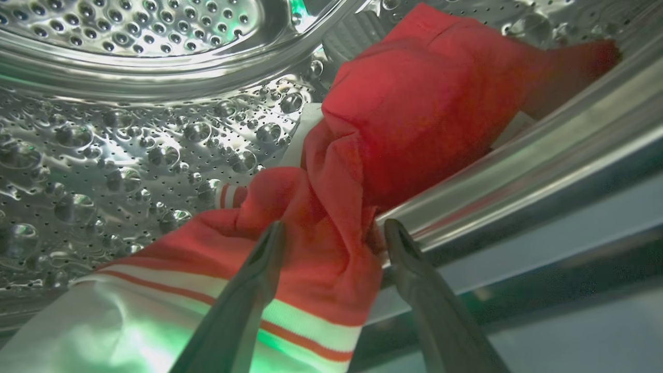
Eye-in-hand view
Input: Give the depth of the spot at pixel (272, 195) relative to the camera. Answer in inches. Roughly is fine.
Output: 6 inches.
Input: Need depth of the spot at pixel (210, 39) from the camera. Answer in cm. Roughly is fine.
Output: 25 centimetres, roughly.
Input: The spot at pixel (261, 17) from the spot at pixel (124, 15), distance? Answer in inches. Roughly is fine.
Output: Around 5 inches.
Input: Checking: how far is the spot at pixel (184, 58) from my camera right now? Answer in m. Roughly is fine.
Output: Its depth is about 0.25 metres.
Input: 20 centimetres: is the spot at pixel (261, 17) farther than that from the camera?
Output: yes
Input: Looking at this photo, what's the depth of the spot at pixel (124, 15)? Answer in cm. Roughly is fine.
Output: The camera is 21 centimetres from the spot at pixel (124, 15).
